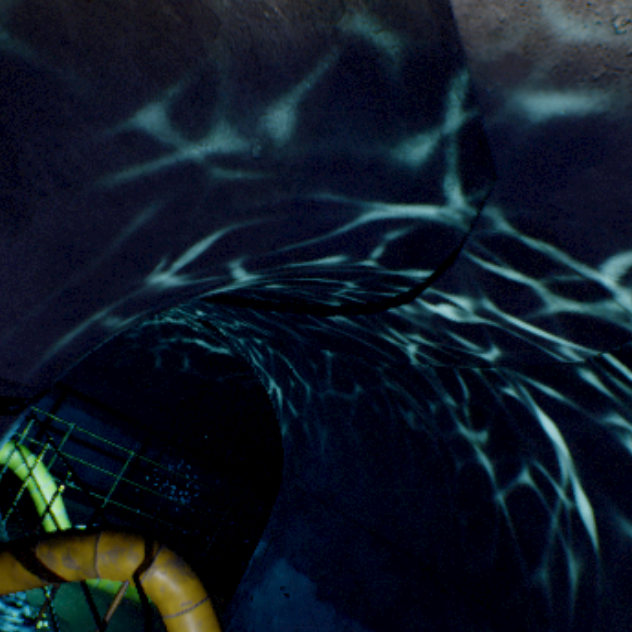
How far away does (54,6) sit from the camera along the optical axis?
1.78 meters

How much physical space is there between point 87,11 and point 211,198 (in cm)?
86

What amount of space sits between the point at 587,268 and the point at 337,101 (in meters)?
1.13

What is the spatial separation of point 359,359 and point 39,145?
456 centimetres

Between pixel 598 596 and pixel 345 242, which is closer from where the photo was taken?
pixel 345 242

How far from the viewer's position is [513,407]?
4527 mm

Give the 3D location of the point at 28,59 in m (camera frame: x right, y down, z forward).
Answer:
(-0.93, -0.81, 1.88)

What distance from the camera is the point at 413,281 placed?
3.62 meters

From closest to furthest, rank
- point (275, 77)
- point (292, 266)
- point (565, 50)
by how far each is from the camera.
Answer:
point (565, 50), point (275, 77), point (292, 266)

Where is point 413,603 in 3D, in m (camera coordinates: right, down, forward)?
(0.99, 3.02, 5.98)

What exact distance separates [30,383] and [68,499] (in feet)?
25.5

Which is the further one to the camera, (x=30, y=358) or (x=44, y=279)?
(x=30, y=358)

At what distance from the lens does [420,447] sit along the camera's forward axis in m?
6.18

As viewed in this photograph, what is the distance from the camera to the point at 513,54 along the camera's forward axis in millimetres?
1631

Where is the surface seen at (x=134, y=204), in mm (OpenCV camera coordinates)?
(-757, -451, 2404)

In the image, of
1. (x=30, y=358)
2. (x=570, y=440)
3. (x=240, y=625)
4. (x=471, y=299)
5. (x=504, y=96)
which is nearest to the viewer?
(x=504, y=96)

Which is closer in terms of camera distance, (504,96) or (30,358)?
(504,96)

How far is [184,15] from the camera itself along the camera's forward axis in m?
1.81

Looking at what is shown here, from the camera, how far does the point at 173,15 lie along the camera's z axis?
1811mm

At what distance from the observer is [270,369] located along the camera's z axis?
8488mm

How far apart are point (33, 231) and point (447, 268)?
1.91 meters

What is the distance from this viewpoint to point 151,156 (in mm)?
2231

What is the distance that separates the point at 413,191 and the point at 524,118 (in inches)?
29.7
